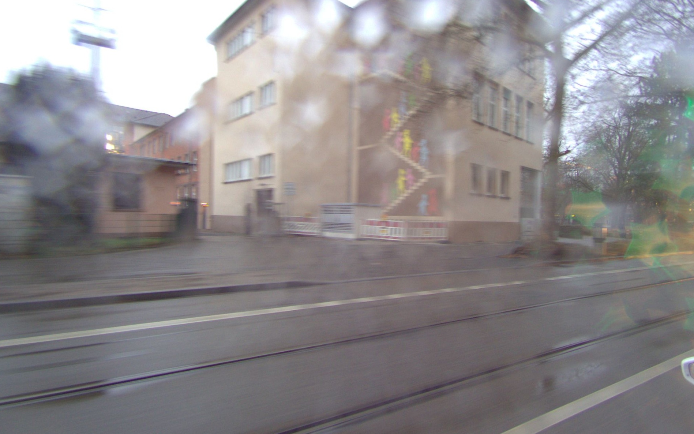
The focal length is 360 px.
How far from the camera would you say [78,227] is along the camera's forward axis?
36.9 feet

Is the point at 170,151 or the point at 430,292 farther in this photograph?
the point at 170,151

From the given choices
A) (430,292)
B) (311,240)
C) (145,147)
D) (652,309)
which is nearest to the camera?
(652,309)

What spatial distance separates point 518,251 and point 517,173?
39.5 feet

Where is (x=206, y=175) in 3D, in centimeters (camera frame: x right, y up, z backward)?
(-1291, 364, -3326)

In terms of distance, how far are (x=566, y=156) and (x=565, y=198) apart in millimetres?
1423

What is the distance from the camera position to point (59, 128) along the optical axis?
10375mm

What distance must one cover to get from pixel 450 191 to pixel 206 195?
78.3 ft

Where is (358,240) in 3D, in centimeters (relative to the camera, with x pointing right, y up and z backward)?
(56, -112, -1762)

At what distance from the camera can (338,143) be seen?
76.2ft

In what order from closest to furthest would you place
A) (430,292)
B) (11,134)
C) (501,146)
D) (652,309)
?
(652,309) → (11,134) → (430,292) → (501,146)

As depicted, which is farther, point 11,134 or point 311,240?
point 311,240

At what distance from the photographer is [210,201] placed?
27.2 meters

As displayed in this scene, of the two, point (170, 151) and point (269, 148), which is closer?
point (269, 148)

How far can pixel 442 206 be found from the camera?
17885mm

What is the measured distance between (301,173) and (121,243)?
1122 centimetres

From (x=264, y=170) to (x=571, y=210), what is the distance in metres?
16.0

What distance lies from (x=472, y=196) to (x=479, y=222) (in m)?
1.61

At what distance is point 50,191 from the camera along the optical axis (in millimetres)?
10456

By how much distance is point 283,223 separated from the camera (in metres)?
19.8

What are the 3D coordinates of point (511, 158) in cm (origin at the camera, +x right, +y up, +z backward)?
(1041, 355, -2263)

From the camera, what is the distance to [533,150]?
2498 cm

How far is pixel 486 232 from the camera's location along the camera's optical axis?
20.5 metres
